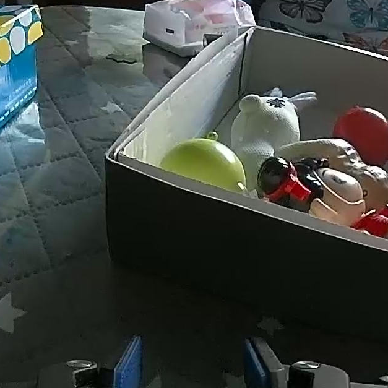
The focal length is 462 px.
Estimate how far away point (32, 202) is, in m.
0.292
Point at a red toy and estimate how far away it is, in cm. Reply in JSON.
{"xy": [368, 131], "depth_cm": 31.3}
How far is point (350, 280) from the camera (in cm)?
19.5
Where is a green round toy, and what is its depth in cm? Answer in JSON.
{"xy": [204, 166], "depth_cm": 23.2}
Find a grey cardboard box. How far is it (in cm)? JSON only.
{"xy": [271, 270], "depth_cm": 20.8}
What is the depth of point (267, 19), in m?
1.557
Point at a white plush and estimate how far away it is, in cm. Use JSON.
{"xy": [265, 128], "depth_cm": 29.5}
